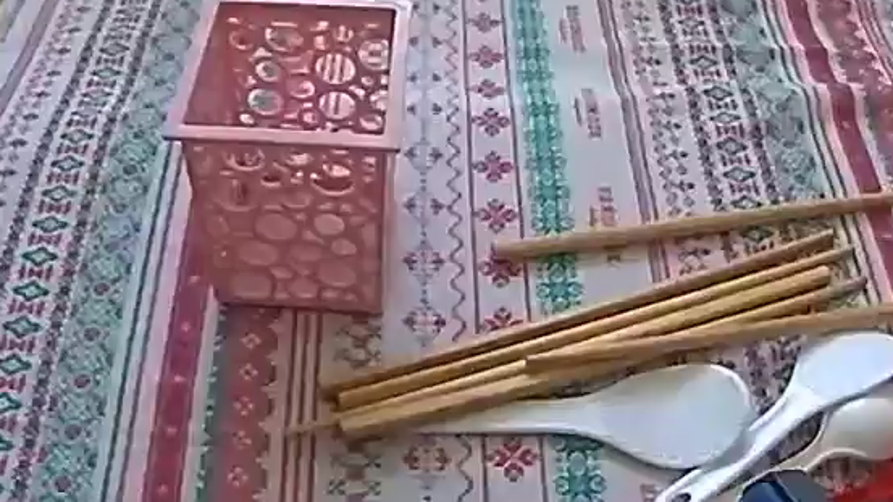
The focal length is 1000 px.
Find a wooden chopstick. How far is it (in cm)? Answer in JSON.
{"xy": [850, 202], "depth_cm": 42.0}
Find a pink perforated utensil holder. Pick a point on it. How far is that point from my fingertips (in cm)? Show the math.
Where the fingertips would meet: at (321, 455), depth ≈ 13.1 cm
Pink perforated utensil holder: at (294, 86), depth ≈ 39.9 cm
Ahead = object depth - fingertip depth = 39.9 - 13.1 = 26.8 cm
Right of the fingertips ≈ -1.1 cm
Down from the fingertips ≈ -7.9 cm
Total distance = √(ahead² + right² + down²) = √(26.8² + (-1.1)² + (-7.9)²) = 28.0 cm
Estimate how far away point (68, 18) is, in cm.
54.3
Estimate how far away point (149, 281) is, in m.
0.411
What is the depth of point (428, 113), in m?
0.473
